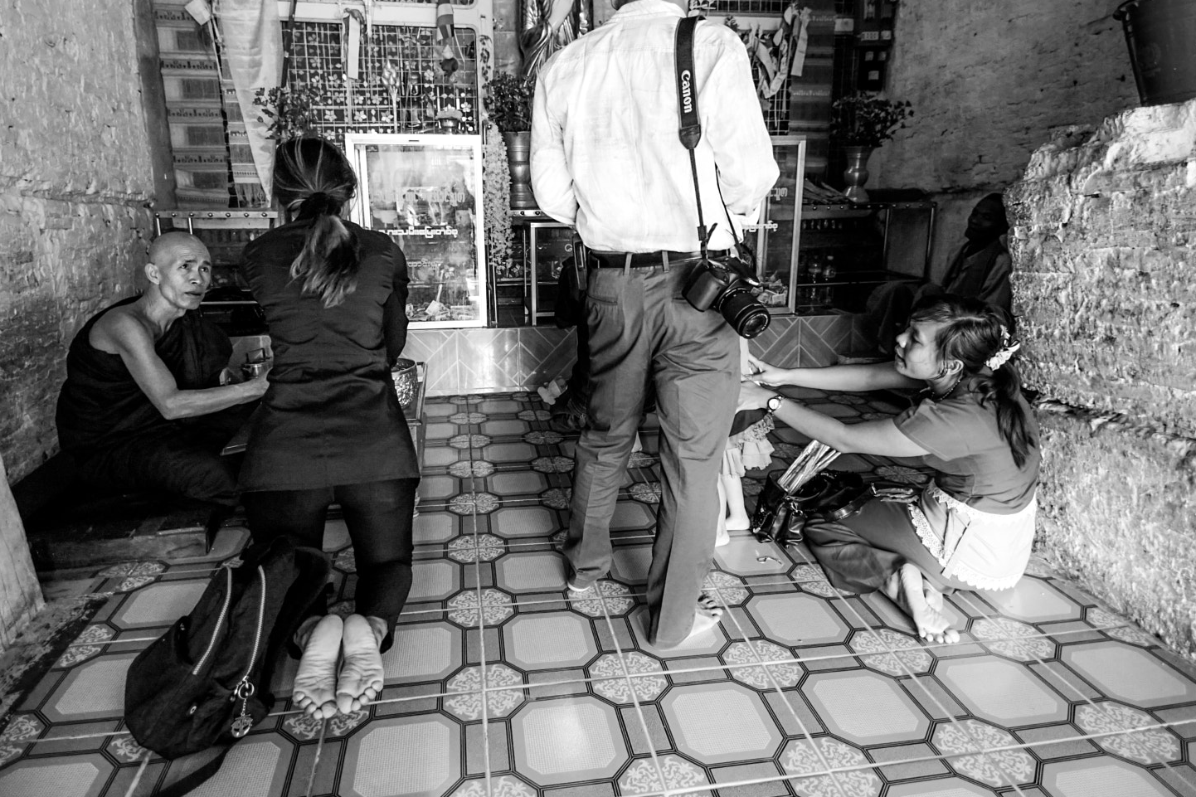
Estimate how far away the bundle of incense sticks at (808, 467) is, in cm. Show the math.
Edges: (828, 445), (783, 490)
True span ≈ 27.7 cm
Span in pixels = √((828 - 783)² + (490 - 445)²) = 64 px
Focal length ≈ 700 px
Depth = focal length · true span / span in pixels = 700 · 27.7 / 64 = 303.0 cm
